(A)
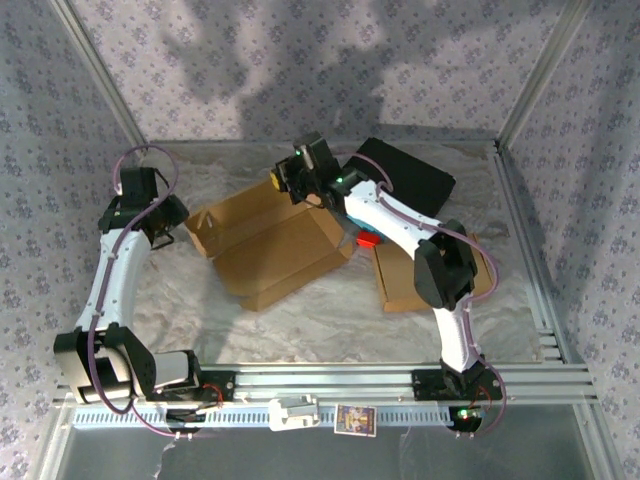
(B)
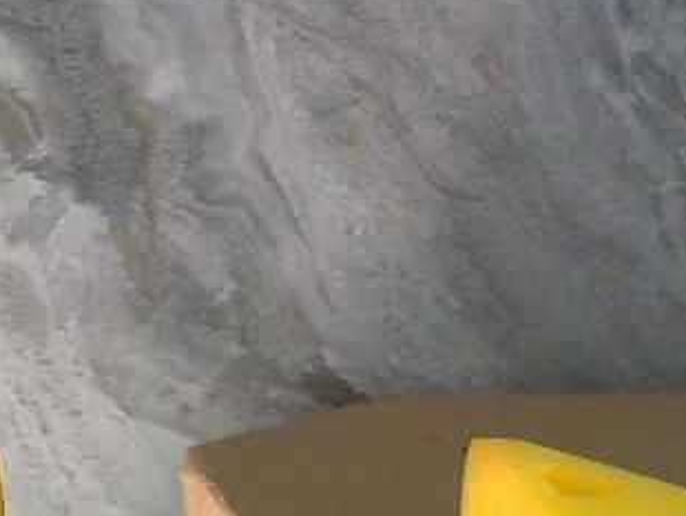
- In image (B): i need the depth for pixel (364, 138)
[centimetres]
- About 30.6 cm from the camera.
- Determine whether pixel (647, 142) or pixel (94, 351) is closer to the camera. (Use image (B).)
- The closer one is pixel (94, 351).
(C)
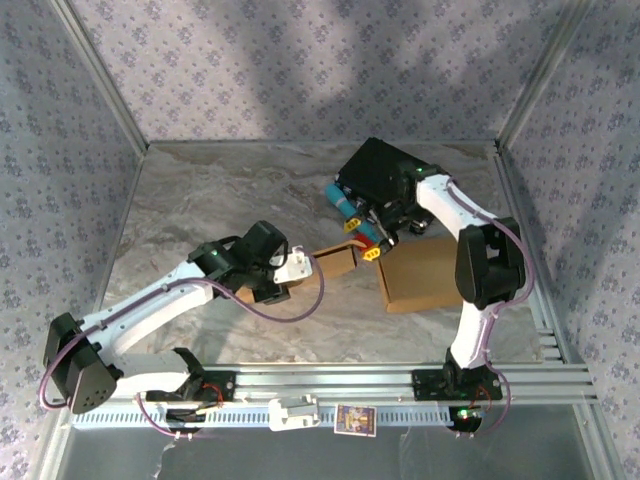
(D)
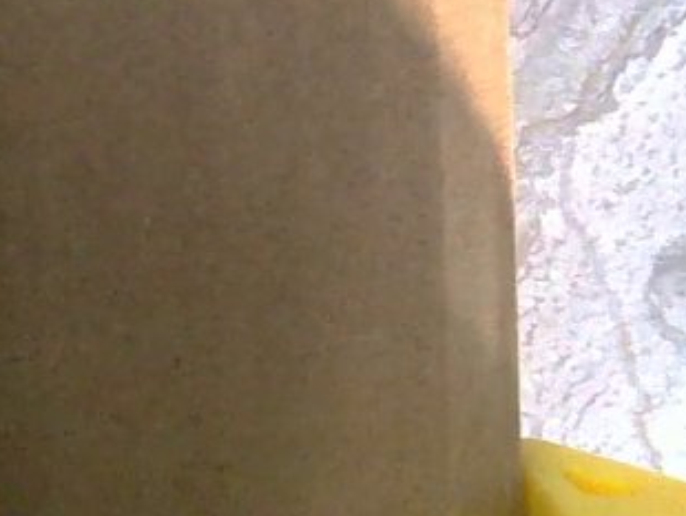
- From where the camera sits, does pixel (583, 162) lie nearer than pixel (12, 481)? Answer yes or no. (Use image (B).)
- no
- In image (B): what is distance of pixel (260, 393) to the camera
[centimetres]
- Roughly 28.8 cm.
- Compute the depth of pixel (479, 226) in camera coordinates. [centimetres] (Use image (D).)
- I'd say 7.1 cm.
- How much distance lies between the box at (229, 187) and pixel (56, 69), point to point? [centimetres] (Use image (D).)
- It's about 1.6 cm.
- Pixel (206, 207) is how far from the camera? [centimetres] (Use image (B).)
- Depth: 28.5 cm.
